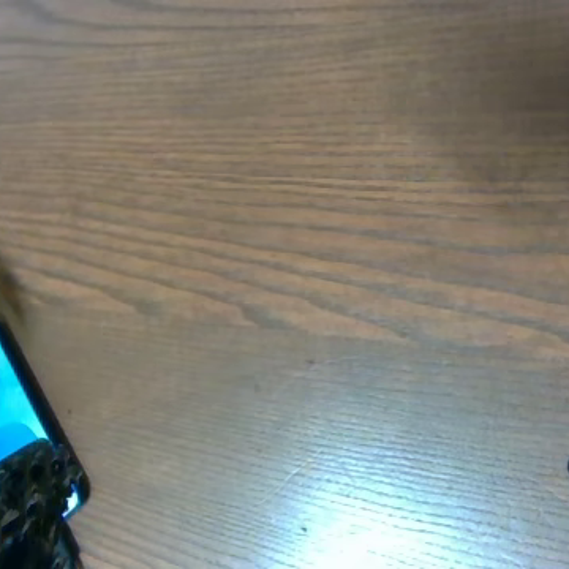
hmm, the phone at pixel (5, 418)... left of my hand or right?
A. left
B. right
A.
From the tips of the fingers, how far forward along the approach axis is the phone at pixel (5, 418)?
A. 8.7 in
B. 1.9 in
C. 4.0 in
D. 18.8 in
A.
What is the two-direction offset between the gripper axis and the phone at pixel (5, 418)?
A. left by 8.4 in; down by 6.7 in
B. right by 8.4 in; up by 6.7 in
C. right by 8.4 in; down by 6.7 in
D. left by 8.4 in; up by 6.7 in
A.
